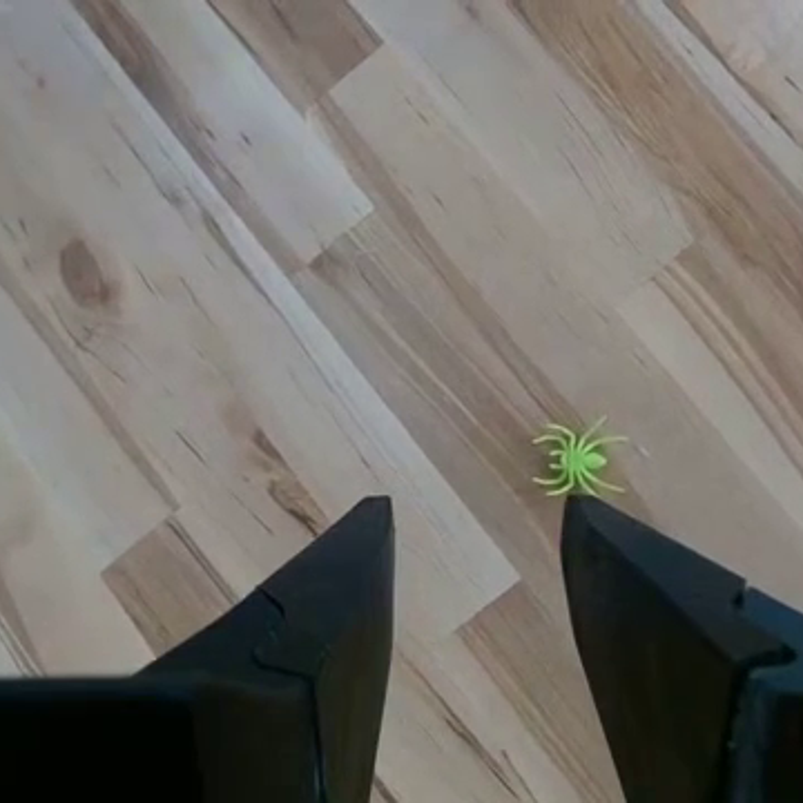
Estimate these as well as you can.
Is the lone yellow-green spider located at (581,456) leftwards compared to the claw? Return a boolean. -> False
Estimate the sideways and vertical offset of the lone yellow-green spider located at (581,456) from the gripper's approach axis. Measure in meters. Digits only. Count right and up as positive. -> 0.049, -0.056
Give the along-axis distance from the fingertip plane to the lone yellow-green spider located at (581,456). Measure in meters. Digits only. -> 0.146
